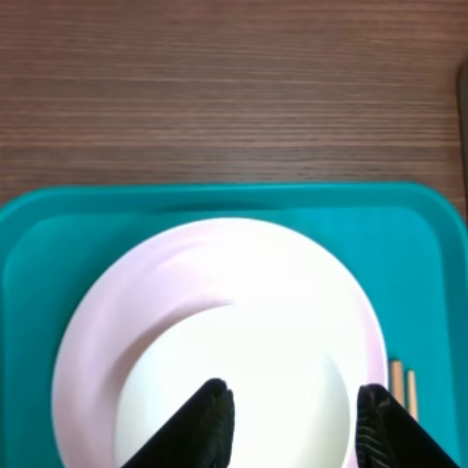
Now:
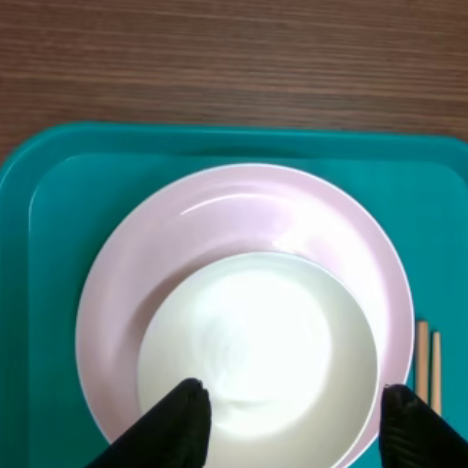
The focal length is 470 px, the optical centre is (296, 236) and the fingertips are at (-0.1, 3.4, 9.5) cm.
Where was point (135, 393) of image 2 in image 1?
[112, 451]
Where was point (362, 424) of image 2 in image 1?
out of view
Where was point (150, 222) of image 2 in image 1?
[124, 280]
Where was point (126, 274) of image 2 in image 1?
[101, 332]
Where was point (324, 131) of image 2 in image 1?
[291, 183]
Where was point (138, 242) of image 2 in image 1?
[113, 300]
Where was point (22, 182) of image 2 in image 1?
out of view
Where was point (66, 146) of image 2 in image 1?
[39, 211]
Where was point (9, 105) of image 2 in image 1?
out of view
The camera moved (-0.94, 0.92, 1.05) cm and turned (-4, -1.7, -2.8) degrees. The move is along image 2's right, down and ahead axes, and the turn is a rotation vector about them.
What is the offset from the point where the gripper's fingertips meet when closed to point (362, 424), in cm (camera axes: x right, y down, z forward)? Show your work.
Match in image 1: out of view, so can't triangulate
Depth ≈ 25.9 cm
Right of the camera = (x − centre x) × depth / focal length = (362 − 296) × 25.9 / 470 = 3.6 cm
Down from the camera = (y − centre y) × depth / focal length = (424 − 236) × 25.9 / 470 = 10.4 cm
From the fingertips = (right, down, depth) − fingertips = (3.6, 10.4, 25.9) − (-0.1, 3.4, 9.5) = (3.7, 7.0, 16.4) cm
Between the fingers? no
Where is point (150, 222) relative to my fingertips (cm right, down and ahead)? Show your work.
Match in image 1: (124, 280)
Lens distortion: small
Without the rotation = (124, 280) rotated by (4, 1.7, 2.8) degrees = (139, 239)
Disparity in y = 239 − 222 = 17 px
Pixels from centre = 239 − 236 = 3 px
Depth = (focal length × move down − pixels from centre × move ahead) / disparity = (470 × 0.92 − 3 × 1.05) / 17 = (432.4 − 3.15) / 17 = 429.25 / 17 = 25.2 cm
Right of the camera = (x − centre x) × depth / focal length = (150 − 296) × 25.2 / 470 = -7.8 cm
Down from the camera = (y − centre y) × depth / focal length = (222 − 236) × 25.2 / 470 = -0.8 cm
From the fingertips = (right, down, depth) − fingertips = (-7.8, -0.8, 25.2) − (-0.1, 3.4, 9.5) = (-7.7, -4.2, 15.7) cm
Between the fingers? no
